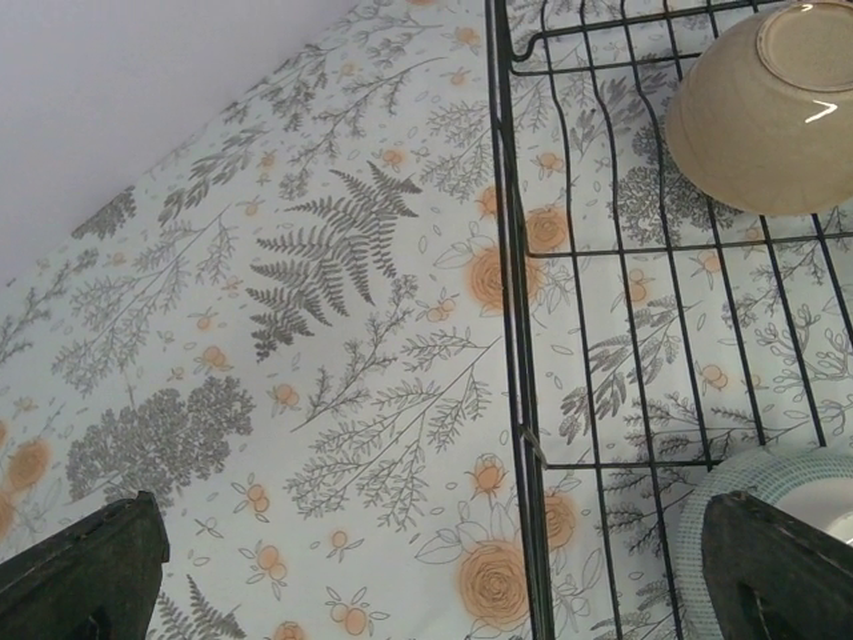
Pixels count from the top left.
Q1. Should the operator aim the camera further right or left to frame the tan bowl near [787, 112] in the middle?
A1. right

Q2. Does the right side of the frame lie nearer to the tan bowl near [787, 112] than the left side does?
A2. yes

